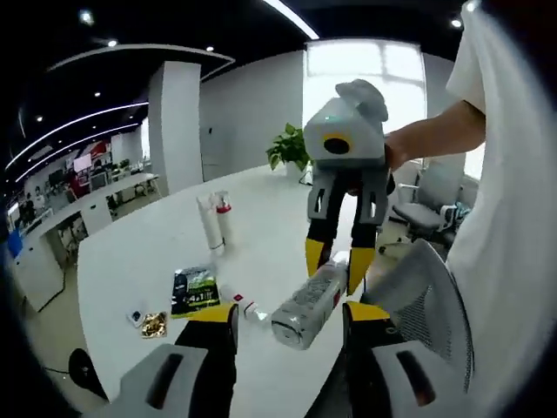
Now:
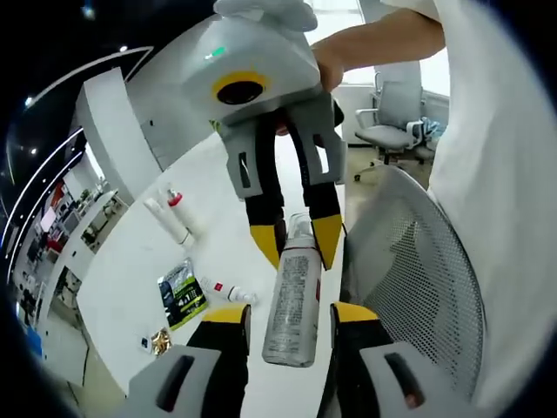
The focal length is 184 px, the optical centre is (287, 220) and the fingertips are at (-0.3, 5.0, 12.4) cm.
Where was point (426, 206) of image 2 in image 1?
[441, 274]
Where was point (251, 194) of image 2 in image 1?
[317, 217]
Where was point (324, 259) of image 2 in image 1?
[349, 284]
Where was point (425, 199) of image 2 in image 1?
[442, 269]
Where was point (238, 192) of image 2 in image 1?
[308, 213]
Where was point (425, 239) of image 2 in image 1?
[433, 302]
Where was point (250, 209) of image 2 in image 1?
[312, 226]
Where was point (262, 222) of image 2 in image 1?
[317, 238]
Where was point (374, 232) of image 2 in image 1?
[388, 294]
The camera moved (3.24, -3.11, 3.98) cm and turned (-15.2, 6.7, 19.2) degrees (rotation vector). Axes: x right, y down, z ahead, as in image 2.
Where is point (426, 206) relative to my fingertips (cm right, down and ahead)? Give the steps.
In image 1: (441, 274)
Lens distortion: too large to triangulate
Depth ≈ 17.4 cm
Right of the camera ≈ 16.5 cm
Down from the camera ≈ -1.6 cm
Offset = (right, down, depth) - fingertips = (16.5, -1.6, 17.4) - (-0.3, 5.0, 12.4) = (16.8, -6.6, 5.0) cm
Would closing now pinch that exact spot? no
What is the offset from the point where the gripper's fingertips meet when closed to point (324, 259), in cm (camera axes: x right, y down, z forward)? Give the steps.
In image 1: (349, 284)
Lens distortion: too large to triangulate
Depth ≈ 13.2 cm
Right of the camera = (x - centre x) × depth / focal length = (324 - 287) × 13.2 / 184 = 2.7 cm
Down from the camera = (y - centre y) × depth / focal length = (259 - 220) × 13.2 / 184 = 2.8 cm
Offset = (right, down, depth) - fingertips = (2.7, 2.8, 13.2) - (-0.3, 5.0, 12.4) = (3.0, -2.2, 0.8) cm
Would closing now pinch that exact spot? no
